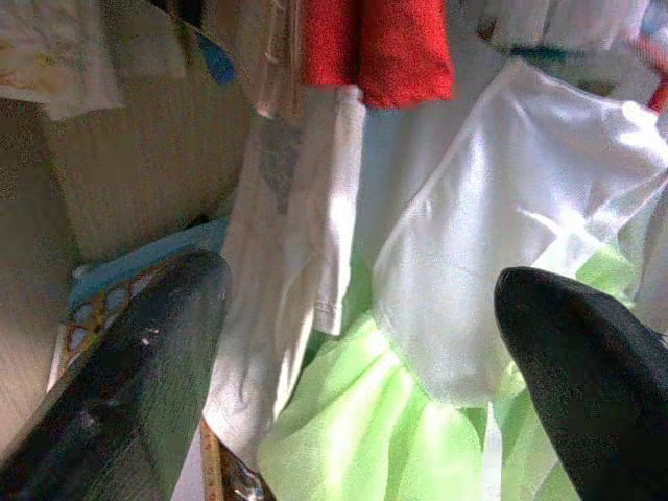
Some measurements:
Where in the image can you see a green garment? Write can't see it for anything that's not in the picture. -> (x=376, y=438)
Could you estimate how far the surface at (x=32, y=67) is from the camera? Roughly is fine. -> approx. 336 mm
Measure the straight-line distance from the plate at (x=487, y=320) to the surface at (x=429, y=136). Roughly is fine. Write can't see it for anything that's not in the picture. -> can't see it
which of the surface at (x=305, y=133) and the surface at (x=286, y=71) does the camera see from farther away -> the surface at (x=305, y=133)
